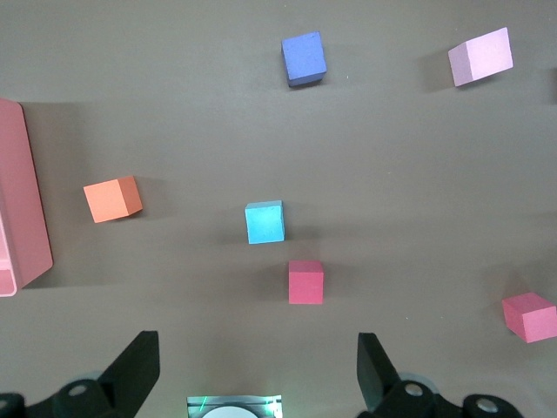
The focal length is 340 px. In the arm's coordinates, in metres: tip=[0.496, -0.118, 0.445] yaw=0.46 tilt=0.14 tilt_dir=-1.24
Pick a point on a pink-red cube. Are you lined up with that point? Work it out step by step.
Pink-red cube: pixel (306, 274)
Where the gripper would land: (280, 190)
Error right in the picture ≈ 0.044 m
Error up in the picture ≈ -0.132 m
Picture right, in the arm's axes = (cos(yaw), sin(yaw)) = (cos(0.46), sin(0.46)) = (0.896, 0.444)
Picture up, in the arm's axes = (-sin(yaw), cos(yaw)) = (-0.444, 0.896)
Move = error right × picture right + error up × picture up = 0.044 × (0.896, 0.444) + (-0.132) × (-0.444, 0.896) = (0.098, -0.099) m
Target = tip + move = (0.496, -0.118) + (0.098, -0.099) = (0.594, -0.217) m
Distance to move = √(0.098² + (-0.099)²) = 0.139 m
Lined up (within 0.02 m)? 0.139 ≥ 0.02, so no
